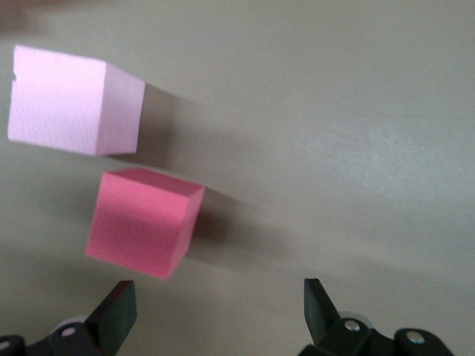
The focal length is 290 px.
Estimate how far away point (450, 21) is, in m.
0.219
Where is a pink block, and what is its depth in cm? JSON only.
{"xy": [75, 99], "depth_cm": 17.4}
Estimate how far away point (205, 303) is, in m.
0.256
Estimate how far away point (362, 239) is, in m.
0.241
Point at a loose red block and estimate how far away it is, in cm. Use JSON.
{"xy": [144, 222], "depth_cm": 18.9}
